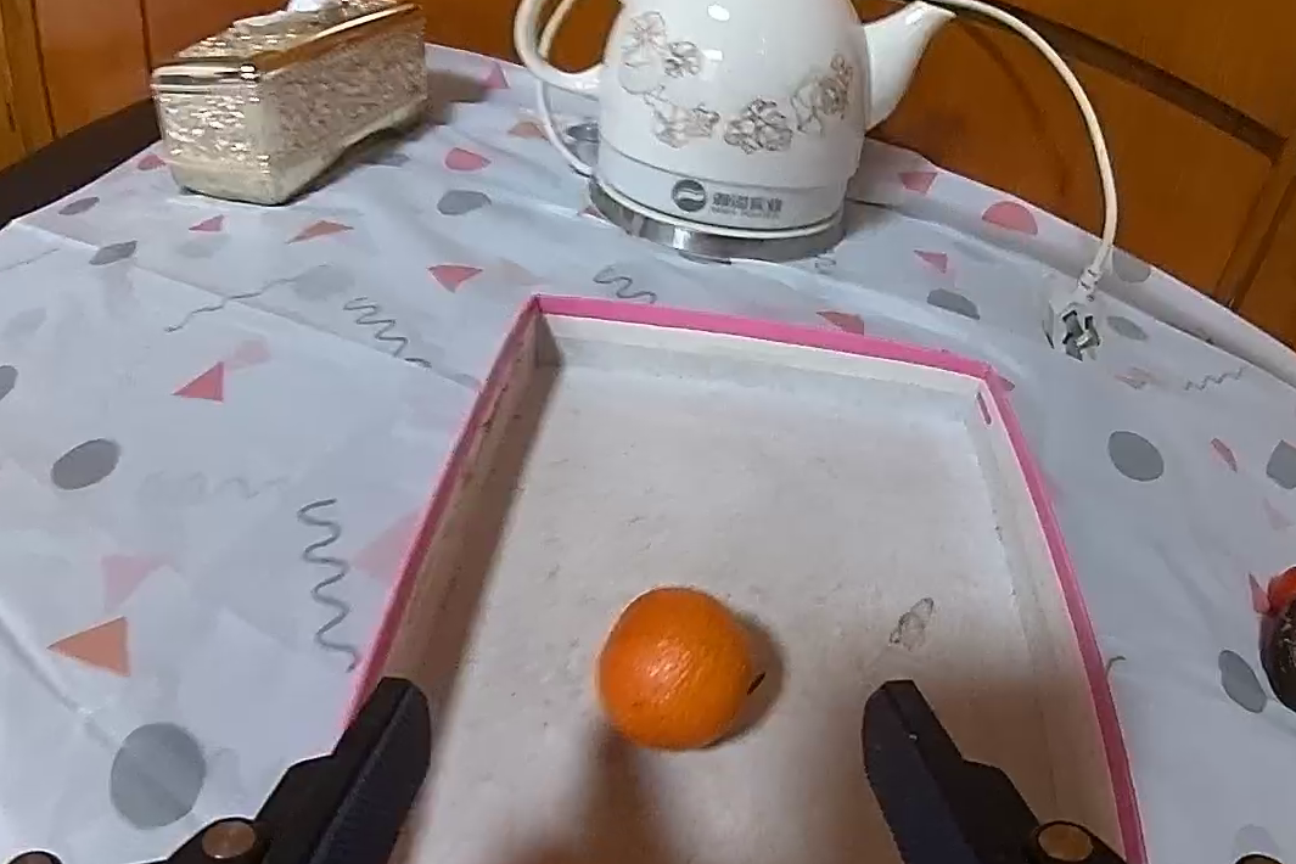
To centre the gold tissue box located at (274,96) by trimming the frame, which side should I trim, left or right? right
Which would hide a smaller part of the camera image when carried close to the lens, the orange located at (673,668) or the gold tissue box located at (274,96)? the orange
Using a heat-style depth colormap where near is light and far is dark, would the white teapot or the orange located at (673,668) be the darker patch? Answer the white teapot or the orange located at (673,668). the white teapot
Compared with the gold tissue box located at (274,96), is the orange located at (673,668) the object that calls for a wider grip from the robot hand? no
